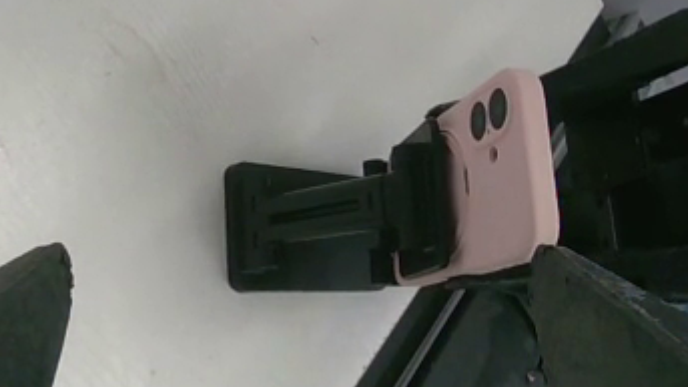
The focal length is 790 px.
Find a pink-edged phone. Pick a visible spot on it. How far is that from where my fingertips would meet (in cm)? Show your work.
Where the fingertips would meet: at (298, 263), depth ~ 14.9 cm
Pink-edged phone: at (496, 129), depth ~ 31.2 cm
Ahead = object depth - fingertip depth = 31.2 - 14.9 = 16.3 cm
Right of the fingertips ~ 7.6 cm
Down from the fingertips ~ -3.4 cm
Total distance = sqrt(ahead**2 + right**2 + down**2) = sqrt(16.3**2 + 7.6**2 + (-3.4)**2) = 18.3 cm
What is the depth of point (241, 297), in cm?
41.8
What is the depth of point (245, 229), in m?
0.411
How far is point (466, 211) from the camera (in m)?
0.336
